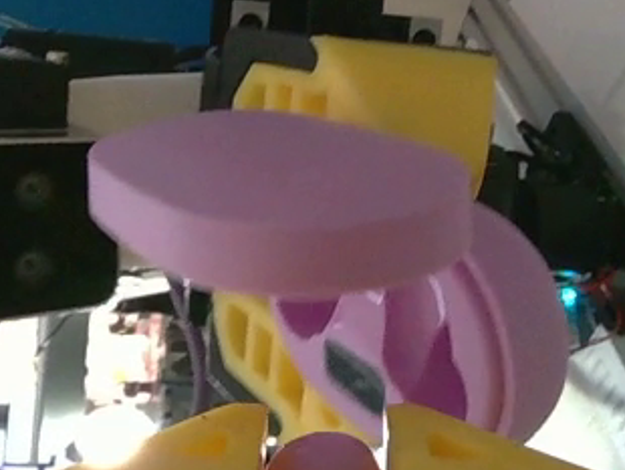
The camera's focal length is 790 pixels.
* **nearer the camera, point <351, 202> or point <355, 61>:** point <351, 202>
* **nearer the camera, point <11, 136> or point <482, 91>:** point <482, 91>
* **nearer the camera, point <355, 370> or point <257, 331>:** point <355, 370>
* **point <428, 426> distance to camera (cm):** 8
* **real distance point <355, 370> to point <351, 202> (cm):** 5
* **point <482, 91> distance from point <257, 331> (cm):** 7
